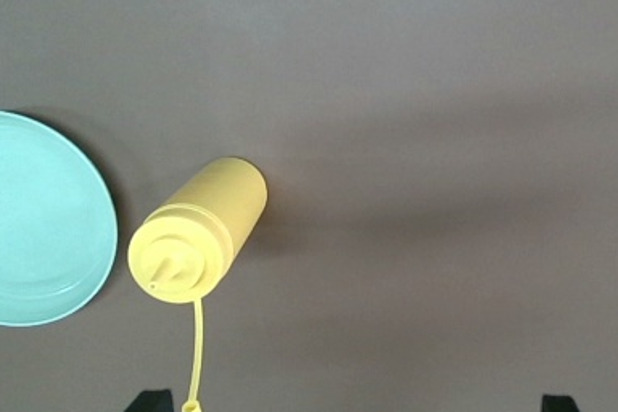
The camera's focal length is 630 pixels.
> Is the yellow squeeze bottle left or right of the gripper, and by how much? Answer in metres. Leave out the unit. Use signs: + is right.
-0.127
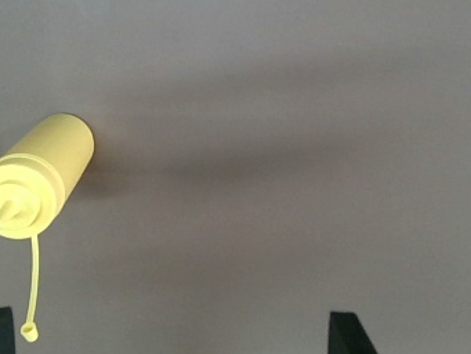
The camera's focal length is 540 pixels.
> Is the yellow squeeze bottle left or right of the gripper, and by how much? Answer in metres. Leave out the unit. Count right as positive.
-0.126
